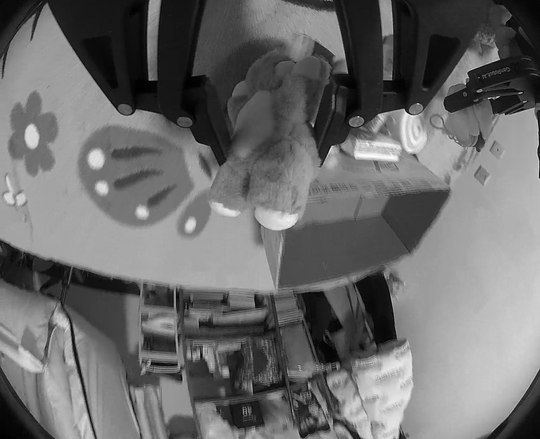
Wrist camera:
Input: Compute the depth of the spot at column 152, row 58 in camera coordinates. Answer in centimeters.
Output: 13.8 centimeters
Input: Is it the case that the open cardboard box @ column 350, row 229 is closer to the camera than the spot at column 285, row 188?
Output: no
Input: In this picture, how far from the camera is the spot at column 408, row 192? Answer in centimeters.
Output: 29.0 centimeters
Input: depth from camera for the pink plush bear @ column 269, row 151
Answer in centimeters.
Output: 9.3 centimeters
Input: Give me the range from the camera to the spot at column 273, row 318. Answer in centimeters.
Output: 97.3 centimeters
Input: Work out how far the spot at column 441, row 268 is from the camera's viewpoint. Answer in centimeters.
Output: 89.1 centimeters
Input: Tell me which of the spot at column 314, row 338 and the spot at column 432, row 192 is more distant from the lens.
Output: the spot at column 314, row 338
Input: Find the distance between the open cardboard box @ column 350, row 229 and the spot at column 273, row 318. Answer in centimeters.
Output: 82.2 centimeters
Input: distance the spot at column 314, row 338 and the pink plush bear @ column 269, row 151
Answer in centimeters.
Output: 129.6 centimeters
